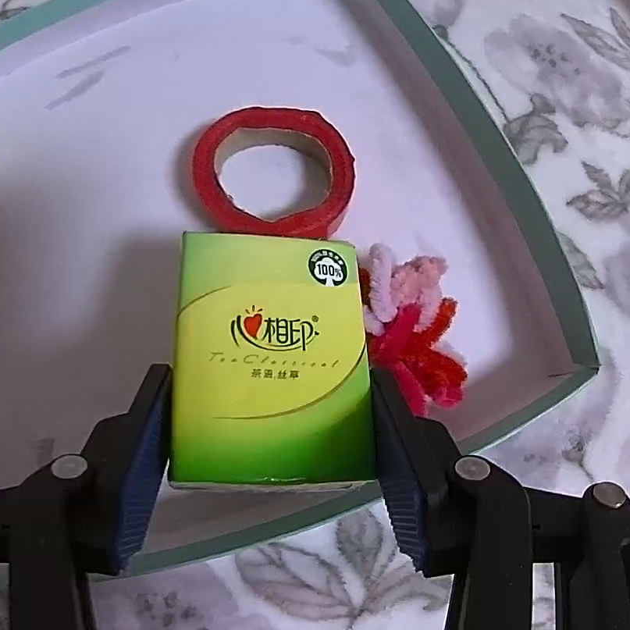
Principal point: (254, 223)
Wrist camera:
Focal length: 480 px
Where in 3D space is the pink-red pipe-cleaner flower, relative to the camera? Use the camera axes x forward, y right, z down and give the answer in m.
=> (0.139, 0.045, 0.023)
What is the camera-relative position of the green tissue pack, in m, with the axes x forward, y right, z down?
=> (0.104, 0.002, 0.023)
